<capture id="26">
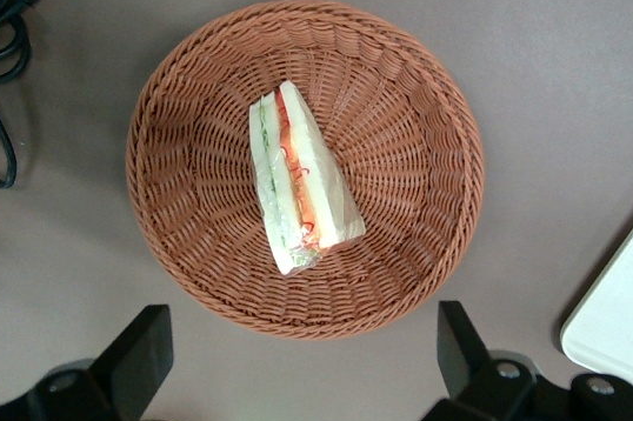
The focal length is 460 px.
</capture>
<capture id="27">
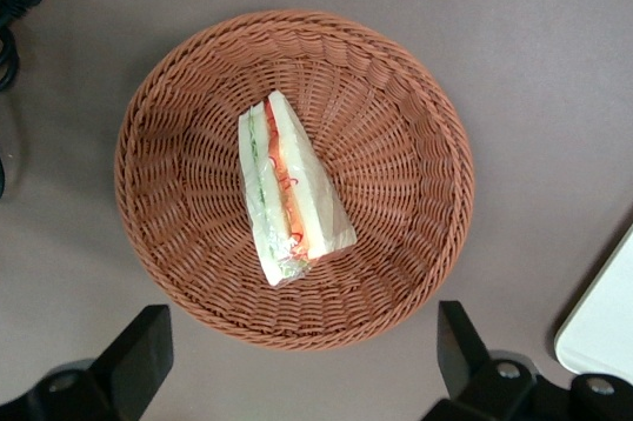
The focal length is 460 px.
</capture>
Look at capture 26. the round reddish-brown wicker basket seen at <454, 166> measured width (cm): 28.7
